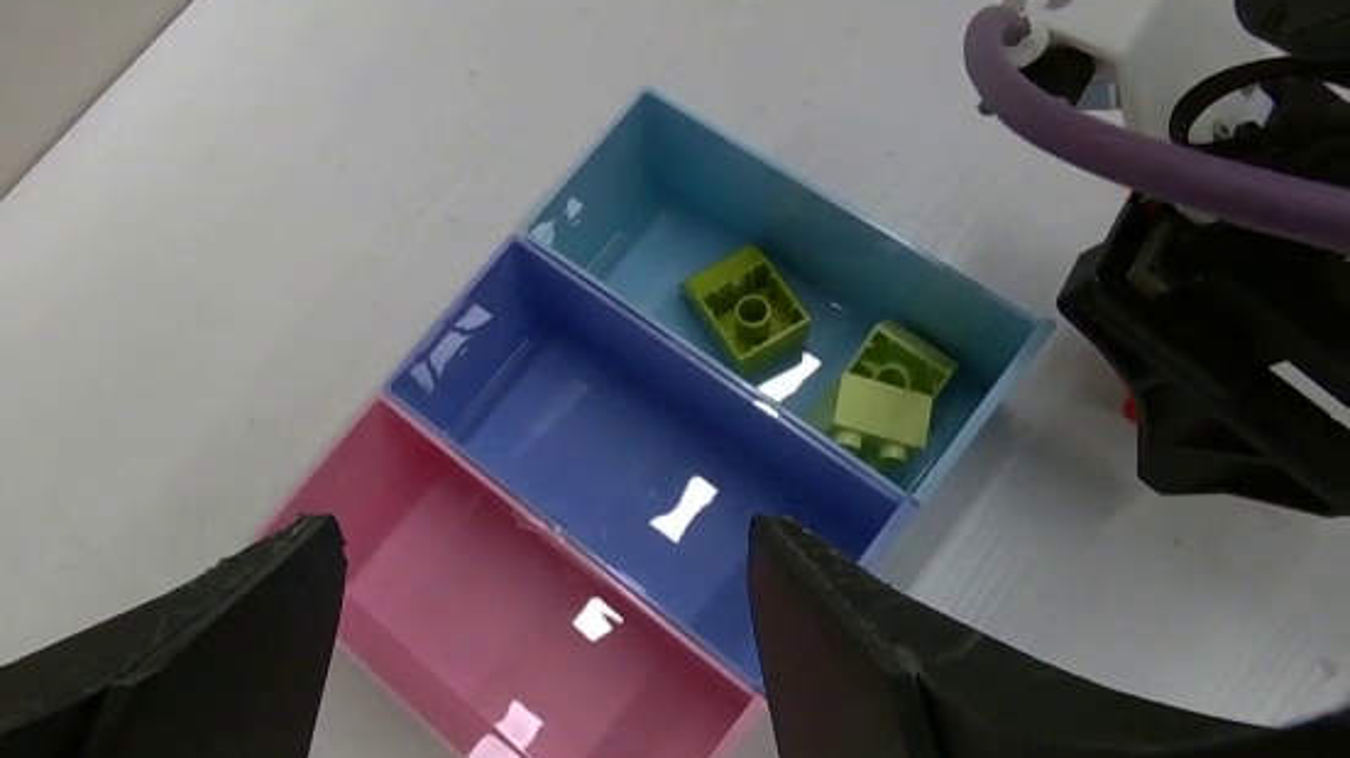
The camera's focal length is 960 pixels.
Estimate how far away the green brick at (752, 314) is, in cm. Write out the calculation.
Physical size ≈ 4.4 cm
Opposite edges: (719, 262), (779, 358)
Size in the image = √((779 - 719)² + (358 - 262)²) = 113 px
Depth = focal length × physical size / size in the image = 960 × 4.4 / 113 = 37.4 cm
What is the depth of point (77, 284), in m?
0.46
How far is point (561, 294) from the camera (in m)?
0.35
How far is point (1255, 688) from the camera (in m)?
0.32
